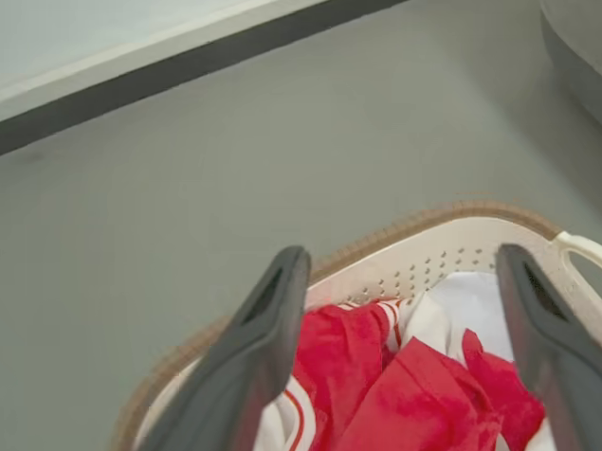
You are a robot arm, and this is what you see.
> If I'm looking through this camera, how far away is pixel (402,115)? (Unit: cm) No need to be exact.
52 cm
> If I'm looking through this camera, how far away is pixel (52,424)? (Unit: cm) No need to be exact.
42 cm
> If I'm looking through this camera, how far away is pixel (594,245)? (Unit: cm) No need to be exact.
25 cm
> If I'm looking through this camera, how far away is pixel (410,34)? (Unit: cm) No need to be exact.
59 cm
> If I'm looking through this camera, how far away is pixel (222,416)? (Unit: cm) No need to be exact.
7 cm
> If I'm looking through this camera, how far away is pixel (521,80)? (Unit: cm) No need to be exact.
53 cm
